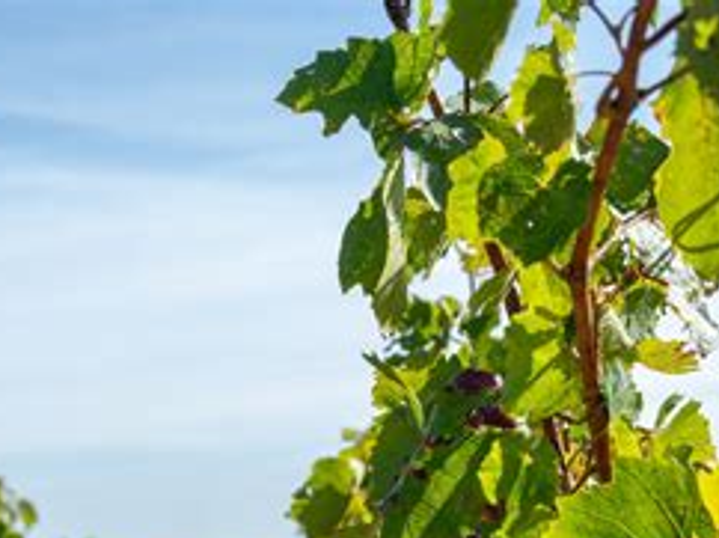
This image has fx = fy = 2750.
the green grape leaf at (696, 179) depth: 1240 mm
